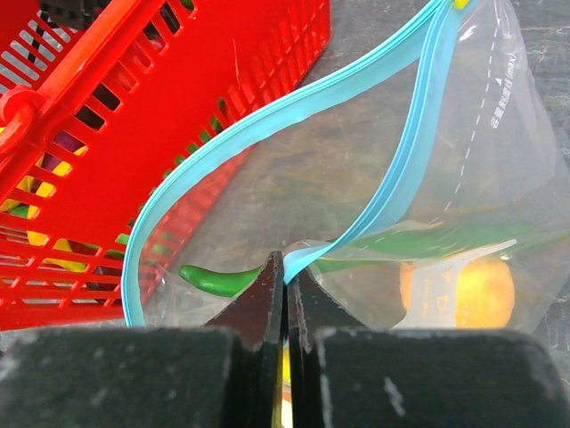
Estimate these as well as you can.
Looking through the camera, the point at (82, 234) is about 10 inches away.
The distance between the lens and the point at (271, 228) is 15 inches.
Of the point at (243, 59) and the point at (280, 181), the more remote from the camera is the point at (280, 181).
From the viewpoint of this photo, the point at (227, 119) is 14 inches away.
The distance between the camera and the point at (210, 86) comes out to 12 inches.
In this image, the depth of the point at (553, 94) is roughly 14 inches.
